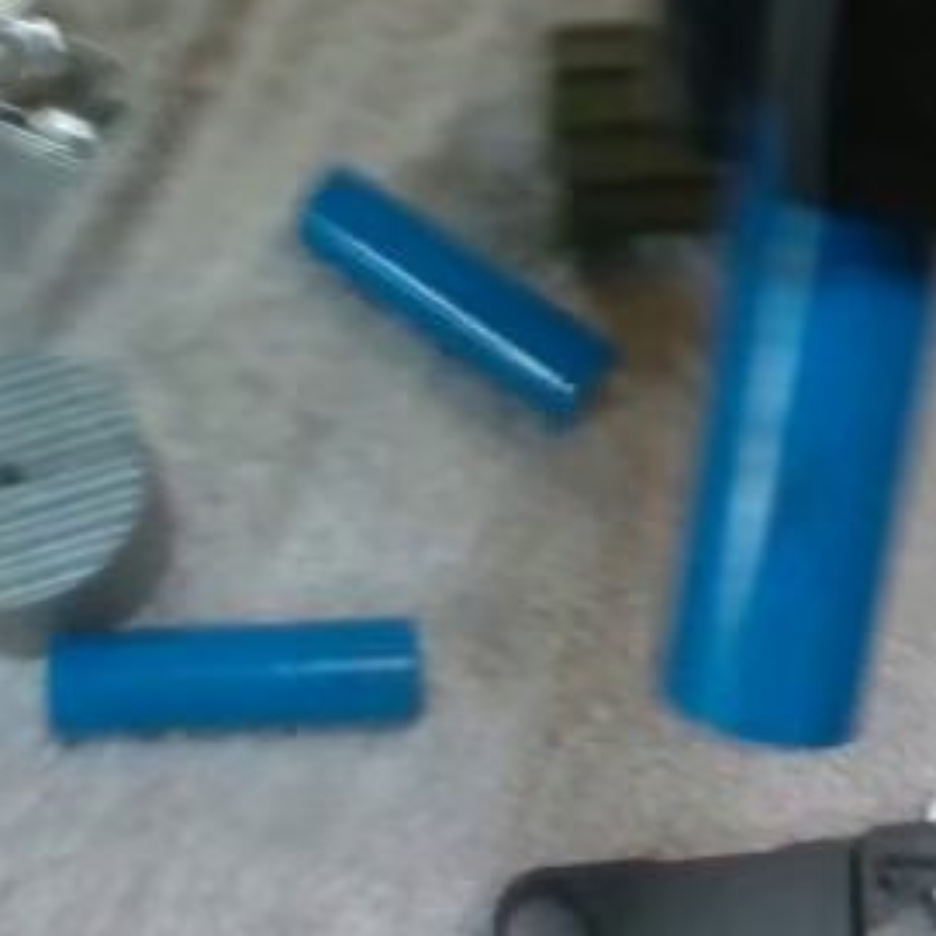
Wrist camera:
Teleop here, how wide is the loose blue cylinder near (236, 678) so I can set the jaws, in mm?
18 mm or so.
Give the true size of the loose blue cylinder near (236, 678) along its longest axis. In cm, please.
Around 6.4 cm, longest side.
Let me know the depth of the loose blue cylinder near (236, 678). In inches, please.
Looks like 14.1 in.
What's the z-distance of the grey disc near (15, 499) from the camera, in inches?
The camera is 14.2 in from the grey disc near (15, 499).
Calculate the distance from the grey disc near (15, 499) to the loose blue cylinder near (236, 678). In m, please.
It comes to 0.049 m.
